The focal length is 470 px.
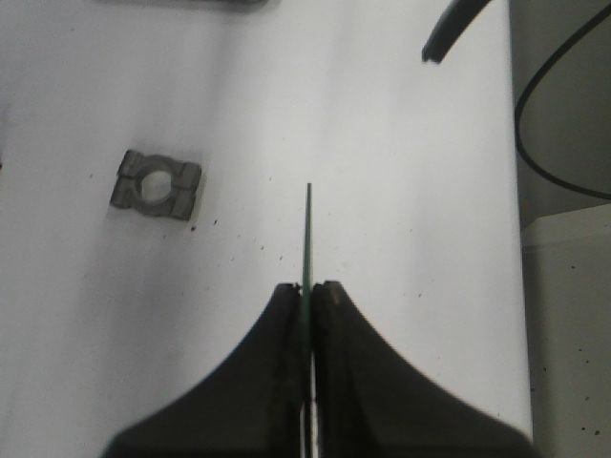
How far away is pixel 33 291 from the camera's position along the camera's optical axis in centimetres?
30.1

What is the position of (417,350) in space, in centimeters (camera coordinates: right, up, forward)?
(6.7, -8.6, 28.3)

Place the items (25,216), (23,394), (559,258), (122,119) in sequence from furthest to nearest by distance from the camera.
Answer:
1. (559,258)
2. (122,119)
3. (25,216)
4. (23,394)

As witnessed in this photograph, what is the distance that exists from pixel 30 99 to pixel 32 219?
0.310ft

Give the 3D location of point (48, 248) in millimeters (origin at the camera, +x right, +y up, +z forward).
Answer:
(-169, -27, 310)

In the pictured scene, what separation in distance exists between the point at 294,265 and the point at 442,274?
0.309 ft

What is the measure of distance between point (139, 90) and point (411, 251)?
228mm

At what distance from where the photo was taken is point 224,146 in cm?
33.1

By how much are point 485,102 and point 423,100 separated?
44 mm

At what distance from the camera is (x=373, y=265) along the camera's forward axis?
0.987 ft

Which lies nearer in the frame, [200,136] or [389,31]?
[200,136]

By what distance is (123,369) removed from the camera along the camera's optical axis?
28.5 centimetres

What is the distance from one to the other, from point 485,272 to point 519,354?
5.1 cm

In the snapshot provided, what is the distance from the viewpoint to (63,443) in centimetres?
27.2

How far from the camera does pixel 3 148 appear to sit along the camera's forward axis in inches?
13.15

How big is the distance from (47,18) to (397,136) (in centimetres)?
28.8

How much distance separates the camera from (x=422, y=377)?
77 mm

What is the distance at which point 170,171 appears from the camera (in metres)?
0.314

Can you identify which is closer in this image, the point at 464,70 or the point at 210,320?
the point at 210,320

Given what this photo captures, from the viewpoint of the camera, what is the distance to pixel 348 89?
0.343 m

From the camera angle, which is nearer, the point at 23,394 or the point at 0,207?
the point at 23,394

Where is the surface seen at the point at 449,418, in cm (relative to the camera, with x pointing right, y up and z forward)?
(1.9, -2.8, 6.2)

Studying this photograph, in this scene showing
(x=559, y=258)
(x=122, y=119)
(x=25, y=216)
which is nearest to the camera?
(x=25, y=216)
